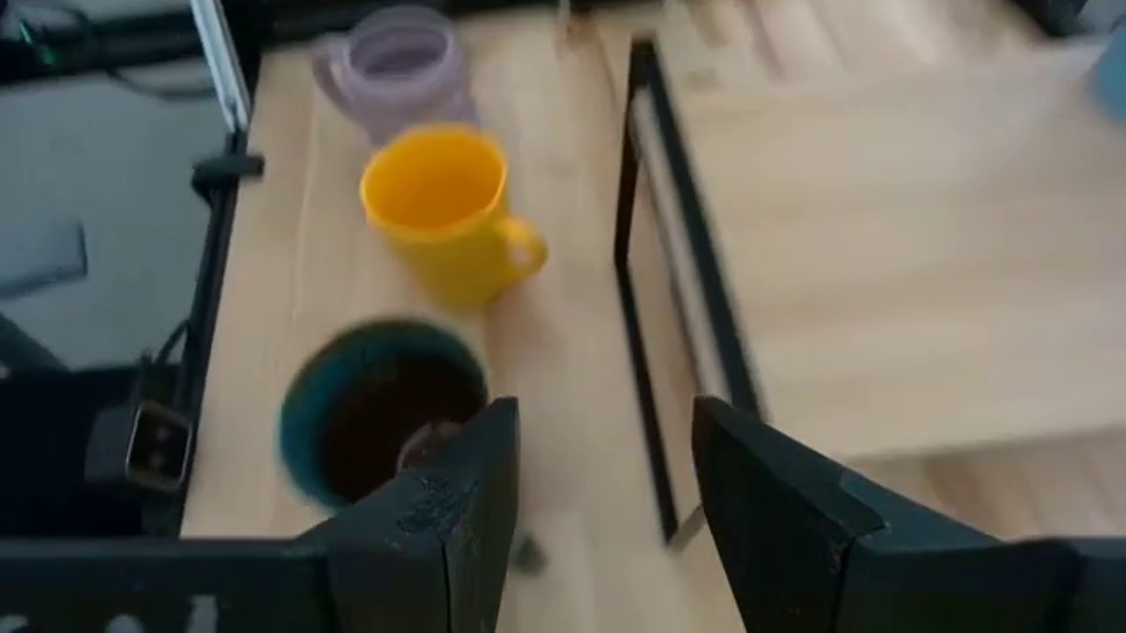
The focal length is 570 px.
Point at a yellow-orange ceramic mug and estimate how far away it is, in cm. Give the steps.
Position in the image: (470, 248)
Edge pixels: (403, 133), (500, 289)
Apparent span = √((500 - 403)² + (289 - 133)²) = 184 px
Real span ≈ 11.6 cm
Distance = focal length · real span / apparent span = 570 · 11.6 / 184 = 35.9 cm
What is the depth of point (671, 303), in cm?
40.0
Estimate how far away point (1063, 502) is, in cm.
31.9
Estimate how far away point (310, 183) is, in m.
0.478
